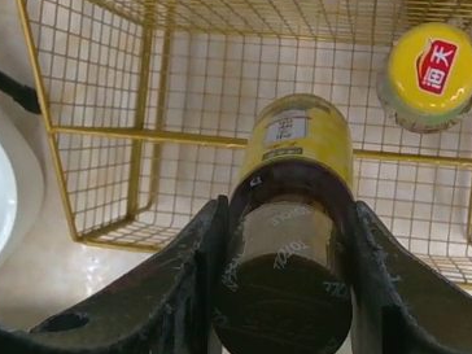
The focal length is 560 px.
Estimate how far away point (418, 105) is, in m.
0.21
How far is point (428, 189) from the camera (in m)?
0.43
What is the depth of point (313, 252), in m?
0.11
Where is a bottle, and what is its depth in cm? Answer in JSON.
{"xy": [283, 248], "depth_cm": 10.8}
